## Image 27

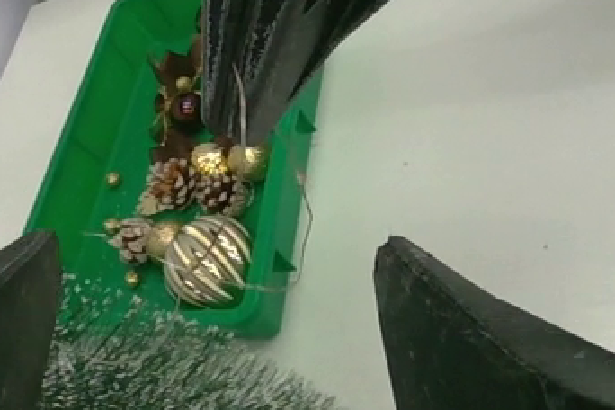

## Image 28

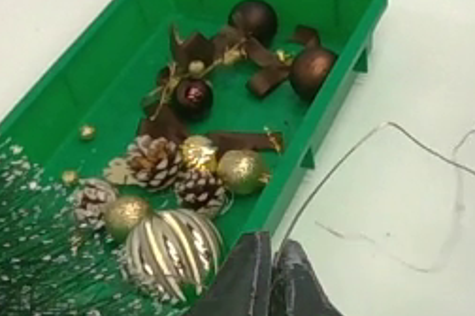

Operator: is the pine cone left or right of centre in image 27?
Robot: left
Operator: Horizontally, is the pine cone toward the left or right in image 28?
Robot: left
